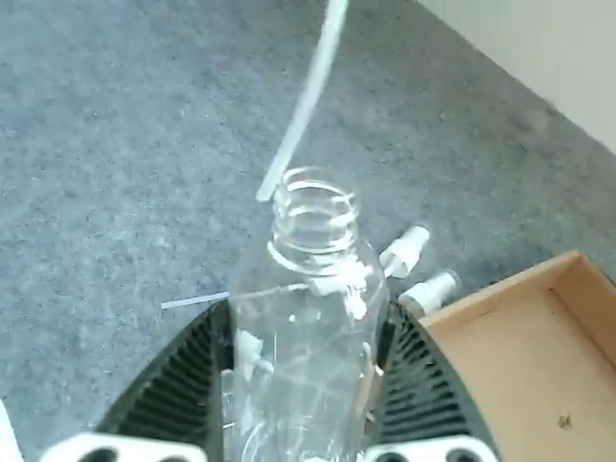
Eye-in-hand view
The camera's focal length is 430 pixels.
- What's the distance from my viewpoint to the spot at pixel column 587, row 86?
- 40.4 centimeters, roughly.
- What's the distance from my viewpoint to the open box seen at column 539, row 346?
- 28.6 centimeters, roughly.
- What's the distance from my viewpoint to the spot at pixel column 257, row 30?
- 44.0 centimeters, roughly.
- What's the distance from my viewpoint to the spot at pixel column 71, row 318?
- 25.5 centimeters, roughly.
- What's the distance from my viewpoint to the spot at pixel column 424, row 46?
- 46.5 centimeters, roughly.
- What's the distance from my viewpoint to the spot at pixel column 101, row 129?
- 33.9 centimeters, roughly.
